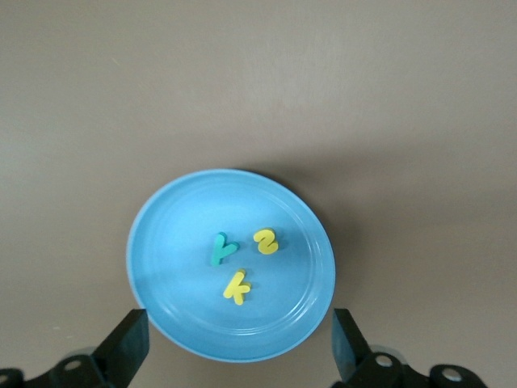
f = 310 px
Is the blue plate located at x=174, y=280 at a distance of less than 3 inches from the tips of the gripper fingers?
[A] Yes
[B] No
B
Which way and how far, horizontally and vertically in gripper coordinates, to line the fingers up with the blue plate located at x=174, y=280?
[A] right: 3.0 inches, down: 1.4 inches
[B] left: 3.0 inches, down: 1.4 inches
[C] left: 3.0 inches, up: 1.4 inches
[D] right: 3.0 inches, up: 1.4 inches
B
